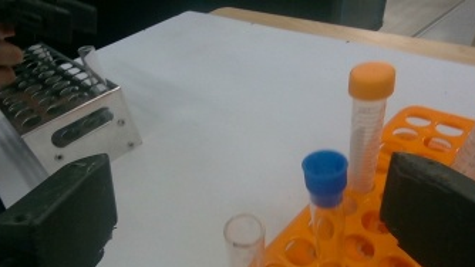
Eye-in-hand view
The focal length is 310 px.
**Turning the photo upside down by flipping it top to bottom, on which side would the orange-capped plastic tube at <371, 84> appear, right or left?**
Right

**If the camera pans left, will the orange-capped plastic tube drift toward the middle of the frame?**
No

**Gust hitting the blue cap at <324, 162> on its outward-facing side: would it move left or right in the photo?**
Left

